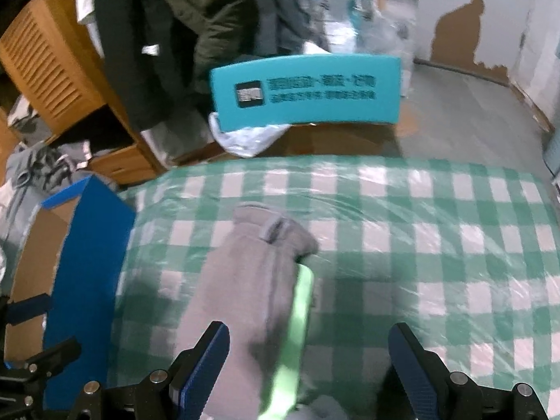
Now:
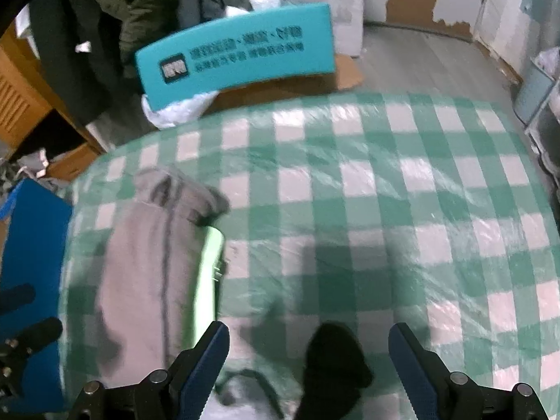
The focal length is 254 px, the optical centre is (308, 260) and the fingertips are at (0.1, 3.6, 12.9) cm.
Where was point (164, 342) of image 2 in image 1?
[266, 366]
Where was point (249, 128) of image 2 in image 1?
[337, 177]
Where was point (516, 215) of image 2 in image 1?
[542, 276]
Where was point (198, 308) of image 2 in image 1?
[291, 336]
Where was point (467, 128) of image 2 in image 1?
[513, 199]
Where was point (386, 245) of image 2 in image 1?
[445, 296]
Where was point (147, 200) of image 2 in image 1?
[258, 236]
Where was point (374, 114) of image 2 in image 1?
[443, 181]
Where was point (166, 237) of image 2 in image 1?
[274, 272]
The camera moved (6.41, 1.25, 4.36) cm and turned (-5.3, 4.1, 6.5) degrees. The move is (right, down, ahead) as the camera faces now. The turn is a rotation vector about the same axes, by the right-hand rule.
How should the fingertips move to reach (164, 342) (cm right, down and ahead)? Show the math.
In image 1: (266, 366)
Lens distortion: too large to triangulate
Estimated depth ≈ 16.1 cm
Right of the camera ≈ -10.8 cm
Down from the camera ≈ 6.1 cm
From the fingertips = (right, down, depth) - fingertips = (-10.8, 6.1, 16.1) - (0.1, 3.6, 12.9) = (-10.9, 2.5, 3.2) cm
If I closed now, would that point be between the fingertips? no
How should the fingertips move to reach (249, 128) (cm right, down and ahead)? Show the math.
In image 1: (337, 177)
Lens distortion: too large to triangulate
Estimated depth ≈ 24.0 cm
Right of the camera ≈ -6.3 cm
Down from the camera ≈ -14.1 cm
From the fingertips = (right, down, depth) - fingertips = (-6.3, -14.1, 24.0) - (0.1, 3.6, 12.9) = (-6.4, -17.7, 11.1) cm
If I closed now, would that point be between the fingertips? no
